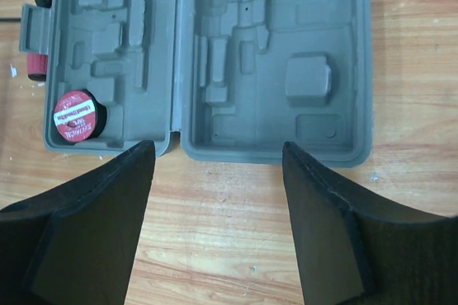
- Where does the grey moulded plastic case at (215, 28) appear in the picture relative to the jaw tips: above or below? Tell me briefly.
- In the picture, the grey moulded plastic case at (215, 28) is above the jaw tips.
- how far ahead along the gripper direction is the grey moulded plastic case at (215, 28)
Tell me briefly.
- About 11.2 cm along the axis.
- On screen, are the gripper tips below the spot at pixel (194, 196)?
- No.
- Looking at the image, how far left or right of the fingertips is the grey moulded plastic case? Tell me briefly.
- 0.5 cm left or so.
